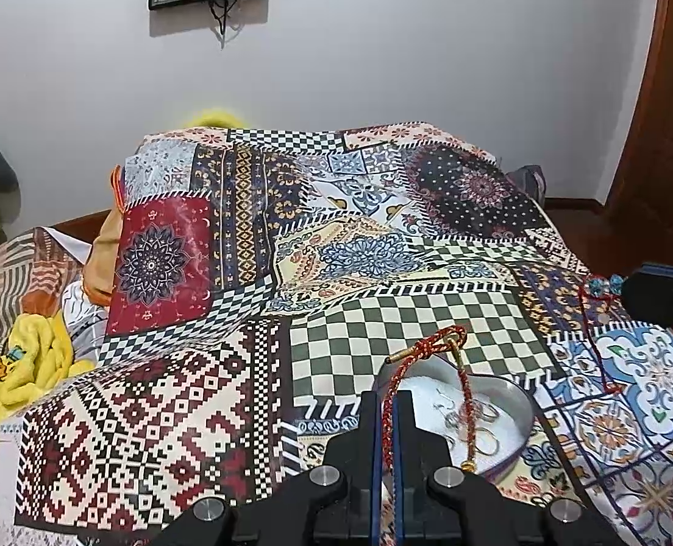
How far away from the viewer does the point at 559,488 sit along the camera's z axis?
0.562 ft

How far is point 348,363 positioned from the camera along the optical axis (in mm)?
257

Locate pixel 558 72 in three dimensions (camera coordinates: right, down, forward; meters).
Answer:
(0.998, -0.993, 1.359)

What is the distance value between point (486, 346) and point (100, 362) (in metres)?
0.45

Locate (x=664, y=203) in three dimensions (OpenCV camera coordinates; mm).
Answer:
(1628, -413, 1331)

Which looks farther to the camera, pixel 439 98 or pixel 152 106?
pixel 439 98

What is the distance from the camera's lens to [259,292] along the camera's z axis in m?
0.46

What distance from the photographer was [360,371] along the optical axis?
0.26 m

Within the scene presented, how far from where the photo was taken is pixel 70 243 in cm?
71.8

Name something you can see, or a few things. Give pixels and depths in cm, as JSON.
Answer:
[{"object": "patchwork bedspread", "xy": [424, 311], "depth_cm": 30.4}, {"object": "heart-shaped tin", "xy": [509, 439], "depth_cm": 18.5}]

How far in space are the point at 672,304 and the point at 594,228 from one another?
212.7 centimetres

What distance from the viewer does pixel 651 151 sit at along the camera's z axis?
53.88 inches

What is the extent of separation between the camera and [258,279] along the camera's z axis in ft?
1.60

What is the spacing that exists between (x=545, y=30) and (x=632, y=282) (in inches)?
69.68

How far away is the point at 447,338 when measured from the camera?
15.4cm

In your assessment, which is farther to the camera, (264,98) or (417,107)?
(417,107)

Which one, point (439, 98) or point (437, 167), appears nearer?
point (437, 167)

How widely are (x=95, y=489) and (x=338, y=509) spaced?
205mm
